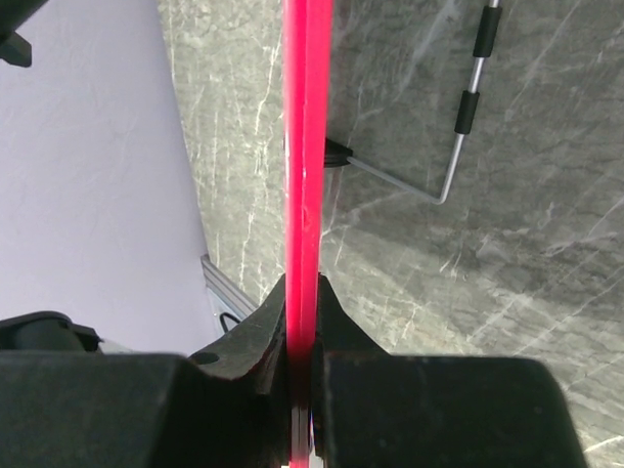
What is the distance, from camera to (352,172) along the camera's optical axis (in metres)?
0.367

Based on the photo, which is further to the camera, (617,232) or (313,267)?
(617,232)

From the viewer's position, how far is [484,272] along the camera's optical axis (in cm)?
29.3

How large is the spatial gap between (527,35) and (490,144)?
0.213 ft

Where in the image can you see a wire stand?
[452, 163]

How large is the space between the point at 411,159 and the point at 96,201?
53.2 centimetres

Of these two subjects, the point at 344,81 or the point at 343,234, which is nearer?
the point at 344,81

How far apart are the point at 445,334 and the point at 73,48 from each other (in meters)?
0.582

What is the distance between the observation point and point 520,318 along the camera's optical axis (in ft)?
0.929

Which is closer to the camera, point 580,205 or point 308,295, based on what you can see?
point 308,295

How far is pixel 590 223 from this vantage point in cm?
22.4

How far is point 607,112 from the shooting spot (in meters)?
0.199

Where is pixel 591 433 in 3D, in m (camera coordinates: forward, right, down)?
(0.272, 0.194, 0.139)

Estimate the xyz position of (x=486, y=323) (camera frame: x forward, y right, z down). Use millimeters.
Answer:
(309, 136, 69)

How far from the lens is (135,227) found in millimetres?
697

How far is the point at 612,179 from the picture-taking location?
208 millimetres

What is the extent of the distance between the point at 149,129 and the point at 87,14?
17.0 centimetres

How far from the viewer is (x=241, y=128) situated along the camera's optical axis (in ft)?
1.625
